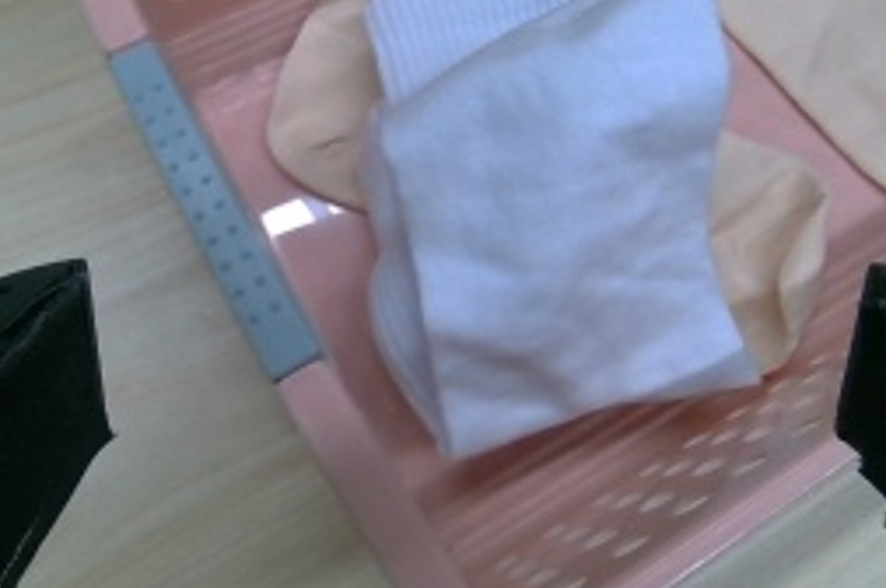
**If the image were flipped only top to bottom, which side of the grey strip would the folded white sock at x=558, y=232 be on, right or left?
A) left B) right**
B) right

**If you were moving the grey strip instead, would you move it right or left, as the camera sees it, to put it dead centre?
A) right B) left**
A) right

